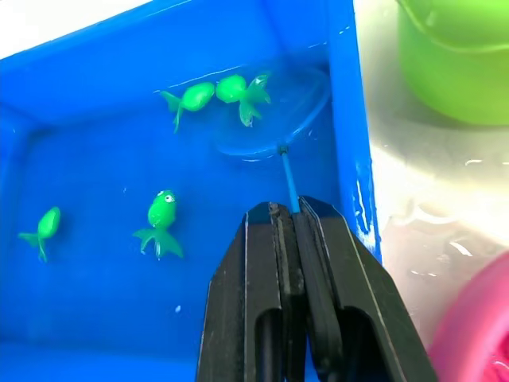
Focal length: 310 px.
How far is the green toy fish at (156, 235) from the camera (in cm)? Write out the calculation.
Real size ≈ 3.2 cm
Opposite edges: (152, 203), (160, 257)
Size in pixels = √((160 − 152)² + (257 − 203)²) = 55 px
Distance = focal length × real size ÷ size in pixels = 310 × 3.2 ÷ 55 = 18.0 cm
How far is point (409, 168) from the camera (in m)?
0.17
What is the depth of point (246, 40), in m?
0.18
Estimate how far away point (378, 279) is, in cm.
6.1
